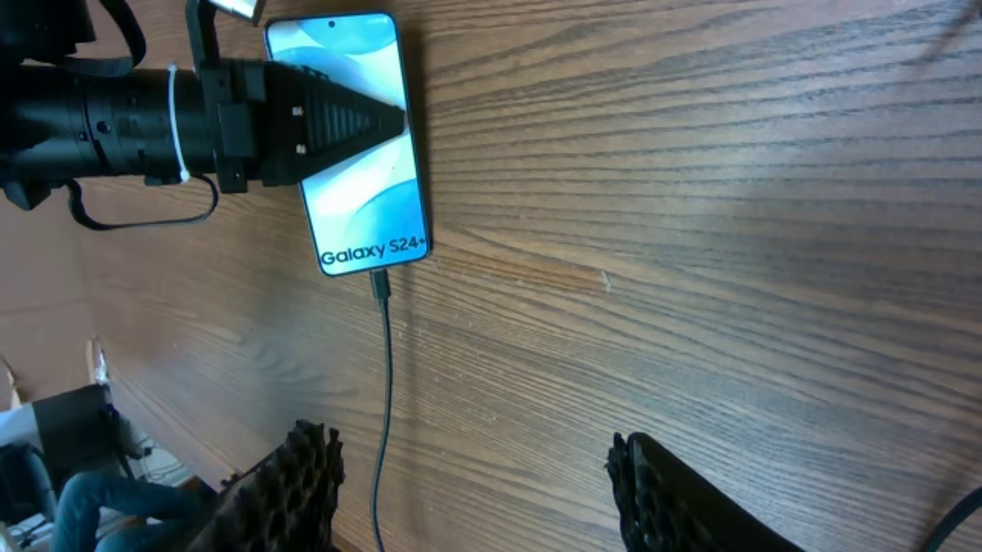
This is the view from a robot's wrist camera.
What distance along the pointing axis separates the jaws from the phone? Report lengths in mm. Return JSON.
Answer:
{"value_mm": 239}
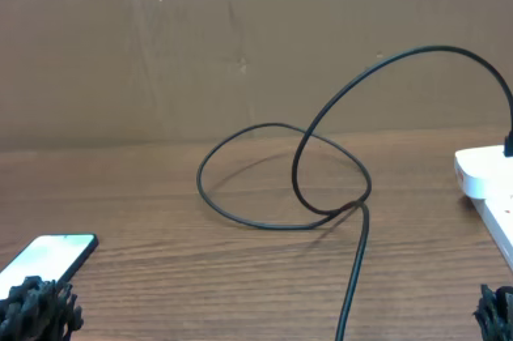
What distance along the pointing axis separates the jaws from the phone? Report lengths in mm. Return JSON.
Answer:
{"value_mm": 264}
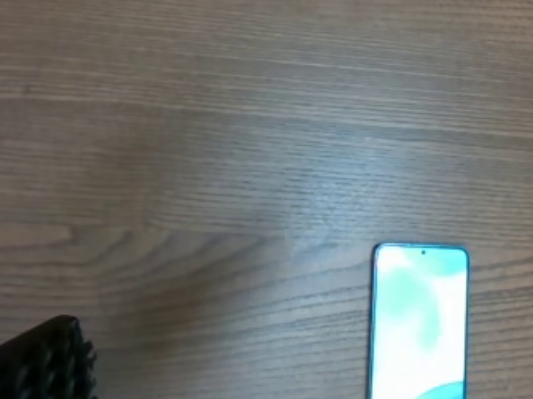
What distance along the pointing axis separates the jaws from the phone located at column 422, row 272? Report lengths in mm. Return JSON.
Answer:
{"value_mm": 245}
